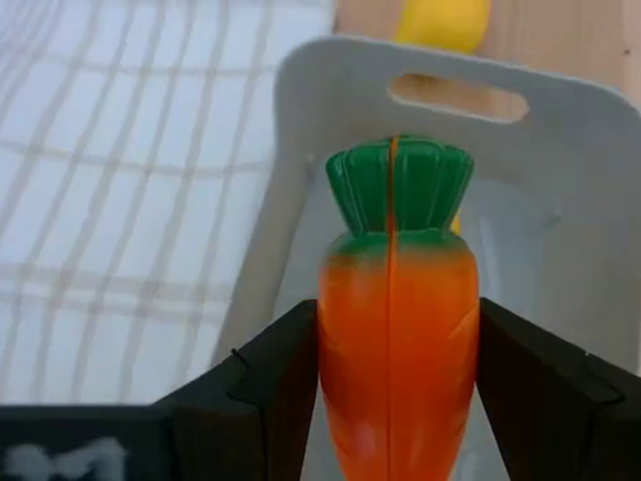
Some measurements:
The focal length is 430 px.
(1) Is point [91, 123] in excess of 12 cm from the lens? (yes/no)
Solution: Yes
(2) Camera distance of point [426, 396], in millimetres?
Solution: 88 mm
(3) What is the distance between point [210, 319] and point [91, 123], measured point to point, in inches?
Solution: 5.0 in
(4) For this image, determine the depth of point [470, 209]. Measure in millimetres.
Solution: 222 mm
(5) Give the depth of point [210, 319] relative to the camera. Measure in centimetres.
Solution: 20.0 cm
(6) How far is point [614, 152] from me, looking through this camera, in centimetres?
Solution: 15.4 cm
